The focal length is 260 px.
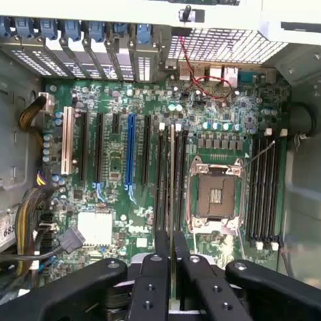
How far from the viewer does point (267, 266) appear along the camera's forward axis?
1.176ft

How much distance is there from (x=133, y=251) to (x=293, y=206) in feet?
0.703

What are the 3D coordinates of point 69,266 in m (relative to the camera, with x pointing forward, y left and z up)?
(0.337, 0.119, -0.139)

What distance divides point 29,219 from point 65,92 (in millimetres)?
166

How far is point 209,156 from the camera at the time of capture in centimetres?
34.9

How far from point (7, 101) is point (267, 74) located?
298mm

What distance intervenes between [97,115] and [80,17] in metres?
0.151

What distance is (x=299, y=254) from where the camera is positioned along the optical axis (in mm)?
322

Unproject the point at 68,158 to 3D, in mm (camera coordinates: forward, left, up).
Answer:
(323, 115, 3)

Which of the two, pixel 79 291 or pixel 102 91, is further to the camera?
pixel 102 91

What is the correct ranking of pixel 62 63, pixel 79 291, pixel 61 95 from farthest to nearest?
pixel 61 95, pixel 62 63, pixel 79 291

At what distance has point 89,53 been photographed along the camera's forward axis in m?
0.245

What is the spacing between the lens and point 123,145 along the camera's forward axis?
13.47 inches

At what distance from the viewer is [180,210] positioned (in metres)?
0.347

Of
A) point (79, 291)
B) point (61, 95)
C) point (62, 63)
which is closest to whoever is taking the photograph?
point (79, 291)

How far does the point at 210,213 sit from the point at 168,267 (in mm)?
252

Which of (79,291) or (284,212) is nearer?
(79,291)

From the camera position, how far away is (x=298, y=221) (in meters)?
0.328

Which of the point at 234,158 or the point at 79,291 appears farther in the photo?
the point at 234,158

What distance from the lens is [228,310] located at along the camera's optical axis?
2.90 inches

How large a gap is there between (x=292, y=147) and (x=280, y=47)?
139 mm

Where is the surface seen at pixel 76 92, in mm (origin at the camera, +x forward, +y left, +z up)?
(335, 109, 88)

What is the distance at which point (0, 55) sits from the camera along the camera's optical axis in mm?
241
